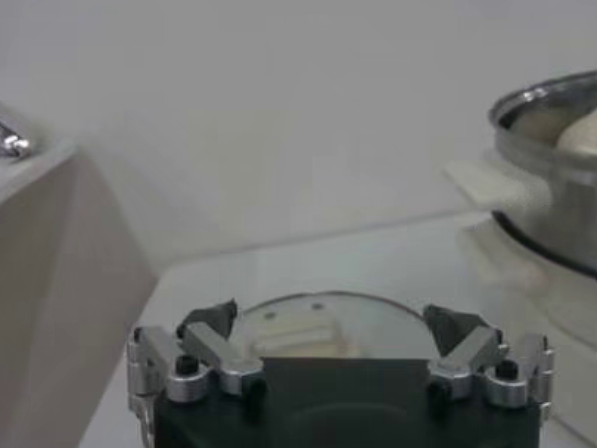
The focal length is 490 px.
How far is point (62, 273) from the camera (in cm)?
72.9
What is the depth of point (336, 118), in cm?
65.0
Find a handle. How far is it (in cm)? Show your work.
Location: (497, 186)
Edges: (450, 178), (549, 186)
Apparent size = √((549 - 450)² + (186 - 178)²) = 99 px
True size ≈ 6.6 cm
Depth = focal length × true size / apparent size = 490 × 6.6 / 99 = 32.7 cm
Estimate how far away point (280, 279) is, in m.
0.617
